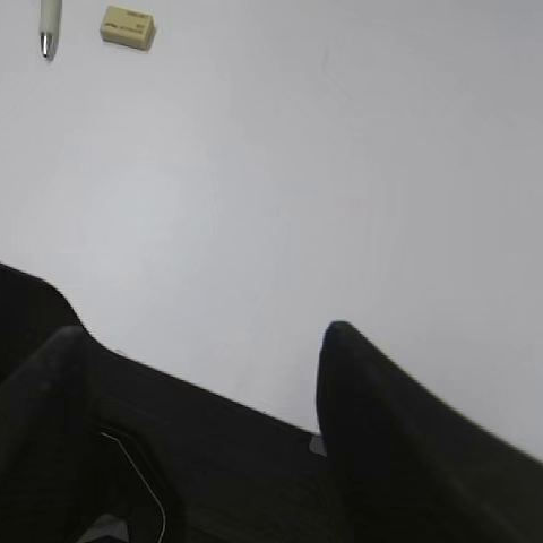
How much should the hand move in the plane perpendicular to the gripper's axis to point right at the pen seen at (49, 25)?
left by 10.0 cm / up by 5.6 cm

What is the forward (approach-axis) distance from the jaw tips to the pen seen at (49, 25)?
31.1 cm

sideways + vertical offset from gripper axis to the boxy yellow eraser seen at (125, 27)
left by 4.8 cm / up by 5.5 cm

Along the approach direction, how far is the boxy yellow eraser seen at (125, 27) past the fingertips?
30.6 cm

